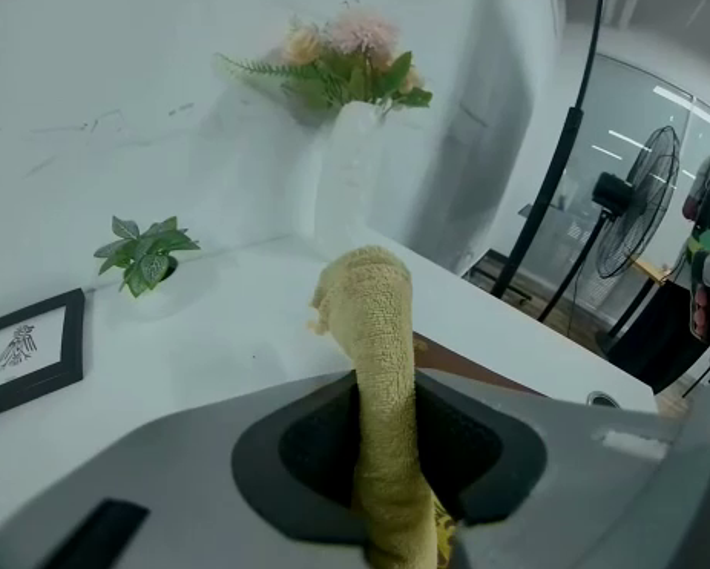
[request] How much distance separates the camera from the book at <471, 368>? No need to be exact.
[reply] About 6 inches
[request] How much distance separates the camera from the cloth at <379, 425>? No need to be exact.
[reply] About 3 inches
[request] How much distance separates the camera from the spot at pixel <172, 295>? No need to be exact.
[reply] About 9 inches
